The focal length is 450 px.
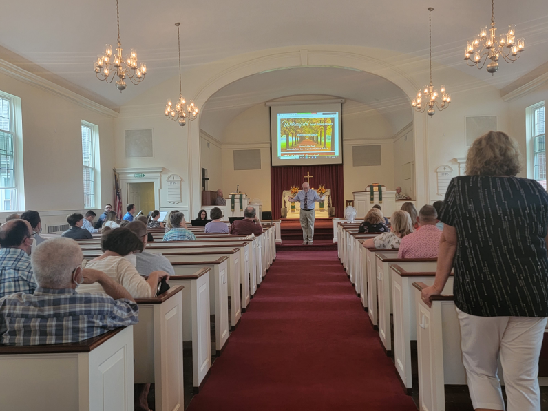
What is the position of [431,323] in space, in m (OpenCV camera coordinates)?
(0.74, 0.56, 2.10)

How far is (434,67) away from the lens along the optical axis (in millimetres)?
11924

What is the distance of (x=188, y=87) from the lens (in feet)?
41.0

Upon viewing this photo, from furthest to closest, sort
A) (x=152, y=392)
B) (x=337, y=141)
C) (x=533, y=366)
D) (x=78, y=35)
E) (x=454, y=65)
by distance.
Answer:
1. (x=337, y=141)
2. (x=454, y=65)
3. (x=78, y=35)
4. (x=152, y=392)
5. (x=533, y=366)

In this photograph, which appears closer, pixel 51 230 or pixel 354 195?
pixel 51 230

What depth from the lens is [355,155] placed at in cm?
1732

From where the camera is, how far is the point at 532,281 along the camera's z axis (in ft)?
5.27

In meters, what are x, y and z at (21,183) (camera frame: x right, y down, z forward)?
(-4.75, -0.42, 8.38)

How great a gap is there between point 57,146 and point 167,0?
3.90m

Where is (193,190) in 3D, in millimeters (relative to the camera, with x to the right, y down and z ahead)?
(-2272, -425, 12505)

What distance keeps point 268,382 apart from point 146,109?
1103cm

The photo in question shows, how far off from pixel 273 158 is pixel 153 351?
14.8m

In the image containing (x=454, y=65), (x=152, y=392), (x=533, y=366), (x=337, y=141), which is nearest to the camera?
(x=533, y=366)

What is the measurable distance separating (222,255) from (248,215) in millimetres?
2539

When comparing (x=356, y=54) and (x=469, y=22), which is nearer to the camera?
(x=469, y=22)

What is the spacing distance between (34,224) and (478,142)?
3.57 metres

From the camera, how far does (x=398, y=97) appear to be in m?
14.6

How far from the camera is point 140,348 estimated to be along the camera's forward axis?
7.59 feet

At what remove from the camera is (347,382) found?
288 cm

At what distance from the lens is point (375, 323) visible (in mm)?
4008

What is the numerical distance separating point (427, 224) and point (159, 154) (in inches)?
410

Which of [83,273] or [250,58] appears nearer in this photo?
[83,273]

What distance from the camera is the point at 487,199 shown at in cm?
166
